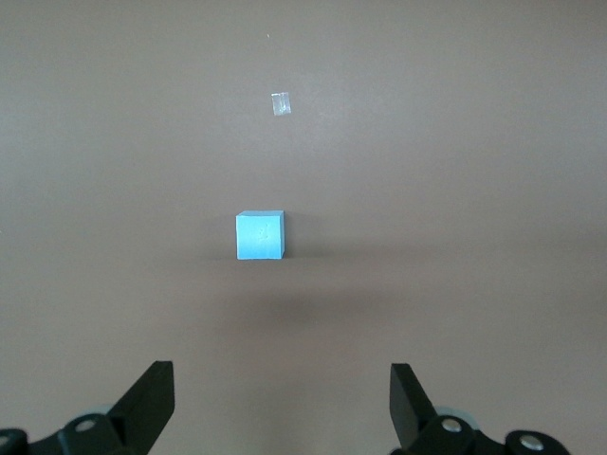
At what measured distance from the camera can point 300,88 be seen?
51.2 cm

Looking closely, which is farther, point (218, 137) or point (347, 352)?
point (347, 352)

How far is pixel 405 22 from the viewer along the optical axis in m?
0.49

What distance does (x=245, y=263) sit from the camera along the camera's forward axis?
55.9 cm

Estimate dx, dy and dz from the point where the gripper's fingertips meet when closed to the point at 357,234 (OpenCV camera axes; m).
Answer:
(0.085, -0.058, 0.383)

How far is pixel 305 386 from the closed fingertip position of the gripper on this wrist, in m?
0.47

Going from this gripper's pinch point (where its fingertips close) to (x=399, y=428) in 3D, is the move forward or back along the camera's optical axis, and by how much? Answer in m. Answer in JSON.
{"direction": "back", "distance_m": 0.032}

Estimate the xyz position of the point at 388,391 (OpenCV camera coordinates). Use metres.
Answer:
(0.132, 0.258, 0.588)

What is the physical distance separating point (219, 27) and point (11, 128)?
0.34 metres

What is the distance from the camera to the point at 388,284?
1.835ft

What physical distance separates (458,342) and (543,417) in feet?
0.65

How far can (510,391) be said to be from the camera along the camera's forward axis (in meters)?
0.58

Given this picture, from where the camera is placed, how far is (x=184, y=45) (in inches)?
19.88

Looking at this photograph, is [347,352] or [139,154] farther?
[347,352]

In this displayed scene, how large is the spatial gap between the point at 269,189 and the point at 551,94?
41.6 centimetres

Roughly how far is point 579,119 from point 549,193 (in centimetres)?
10.8

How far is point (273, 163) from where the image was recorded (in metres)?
0.53

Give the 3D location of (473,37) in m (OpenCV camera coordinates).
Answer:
(0.227, -0.264, 0.495)

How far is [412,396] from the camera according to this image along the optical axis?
120 millimetres

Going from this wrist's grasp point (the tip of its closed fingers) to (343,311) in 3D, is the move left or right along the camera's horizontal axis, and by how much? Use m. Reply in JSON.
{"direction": "right", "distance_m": 0.068}

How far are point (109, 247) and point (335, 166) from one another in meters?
0.36

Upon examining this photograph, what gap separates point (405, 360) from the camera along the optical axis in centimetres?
58.0

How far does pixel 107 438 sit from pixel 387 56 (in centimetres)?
52.7

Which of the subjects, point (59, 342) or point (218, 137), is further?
point (59, 342)

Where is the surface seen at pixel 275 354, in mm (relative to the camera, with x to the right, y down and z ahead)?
(-49, 195, 583)
